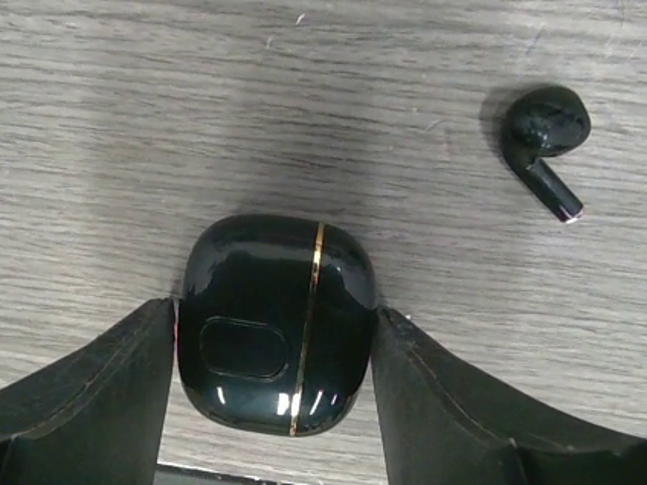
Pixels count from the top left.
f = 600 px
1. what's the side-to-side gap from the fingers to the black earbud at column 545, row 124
5.7 centimetres right
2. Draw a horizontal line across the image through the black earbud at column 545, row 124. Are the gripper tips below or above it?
below
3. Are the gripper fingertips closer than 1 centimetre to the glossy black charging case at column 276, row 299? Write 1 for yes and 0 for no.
0
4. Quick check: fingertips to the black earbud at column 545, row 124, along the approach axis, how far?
1.7 centimetres
